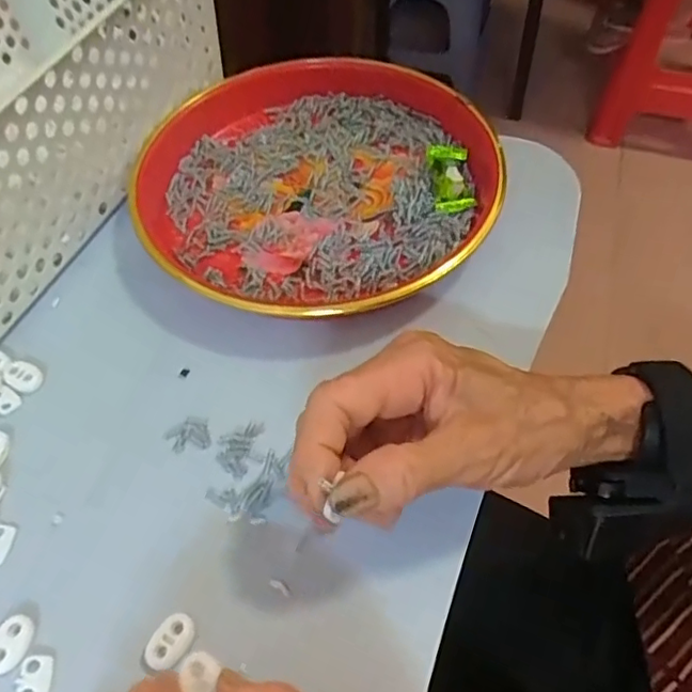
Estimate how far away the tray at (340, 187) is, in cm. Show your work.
Edges: (129, 192), (506, 192)
Physical span ≈ 23.3 cm
Span in the image = 506 − 129 = 377 px
Focal length ≈ 640 px
Distance from the camera = focal length × physical span ÷ span in the image = 640 × 23.3 ÷ 377 = 39.6 cm
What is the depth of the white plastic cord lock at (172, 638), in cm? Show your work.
Edges: (190, 616), (149, 669)
Physical span ≈ 2.7 cm
Span in the image = √((190 − 149)² + (669 − 616)²) = 67 px
Distance from the camera = focal length × physical span ÷ span in the image = 640 × 2.7 ÷ 67 = 25.8 cm
